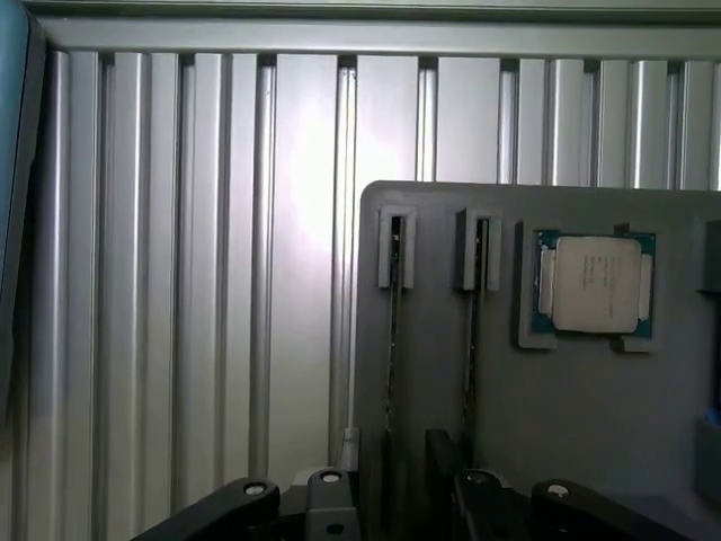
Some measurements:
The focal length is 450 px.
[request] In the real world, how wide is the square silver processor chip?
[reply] About 1.5 inches.
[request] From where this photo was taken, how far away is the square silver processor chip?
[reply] About 7.6 inches.
